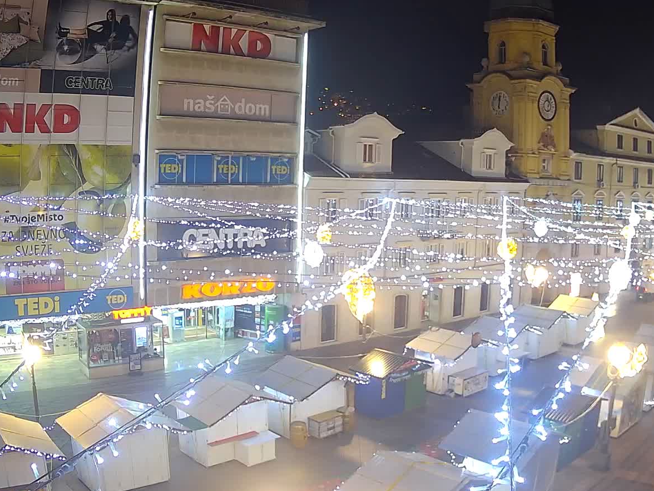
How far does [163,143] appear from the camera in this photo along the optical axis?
24.4 meters

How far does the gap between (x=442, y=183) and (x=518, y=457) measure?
66.8 feet

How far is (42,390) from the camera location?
74.3 ft

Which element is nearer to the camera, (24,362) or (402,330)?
(24,362)

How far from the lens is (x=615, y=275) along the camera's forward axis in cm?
2058

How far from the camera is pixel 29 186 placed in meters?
22.7

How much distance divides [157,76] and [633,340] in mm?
19385

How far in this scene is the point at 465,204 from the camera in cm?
3177

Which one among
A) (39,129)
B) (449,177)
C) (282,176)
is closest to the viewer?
(39,129)

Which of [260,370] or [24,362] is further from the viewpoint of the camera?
[260,370]

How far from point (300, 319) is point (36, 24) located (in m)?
13.3

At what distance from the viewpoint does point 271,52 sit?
2604 centimetres

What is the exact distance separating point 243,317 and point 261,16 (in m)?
11.2

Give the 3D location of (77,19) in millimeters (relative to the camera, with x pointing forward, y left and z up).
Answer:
(22572, 7587, 6873)

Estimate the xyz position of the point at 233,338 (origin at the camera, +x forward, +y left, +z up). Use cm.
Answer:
(2881, 364, -360)

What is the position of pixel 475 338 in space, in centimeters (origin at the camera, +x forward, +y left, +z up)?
(2340, -474, -296)

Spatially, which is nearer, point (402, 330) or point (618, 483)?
point (618, 483)

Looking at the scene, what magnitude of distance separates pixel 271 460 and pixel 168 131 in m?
11.7

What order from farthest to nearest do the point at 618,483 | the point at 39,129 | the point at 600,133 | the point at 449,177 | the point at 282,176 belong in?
the point at 600,133 → the point at 449,177 → the point at 282,176 → the point at 39,129 → the point at 618,483

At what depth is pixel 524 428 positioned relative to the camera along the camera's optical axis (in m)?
16.1

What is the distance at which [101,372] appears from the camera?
78.4 feet

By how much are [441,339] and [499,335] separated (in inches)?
93.6

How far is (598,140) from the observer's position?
4145 cm
